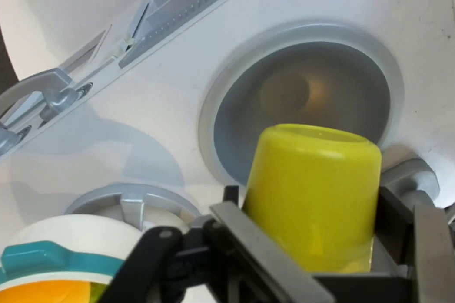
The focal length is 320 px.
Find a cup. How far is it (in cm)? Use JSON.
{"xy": [314, 191], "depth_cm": 11.9}
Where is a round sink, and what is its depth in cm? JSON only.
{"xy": [346, 82], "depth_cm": 24.4}
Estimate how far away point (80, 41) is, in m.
0.587
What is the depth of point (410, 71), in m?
0.232
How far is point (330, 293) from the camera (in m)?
0.074
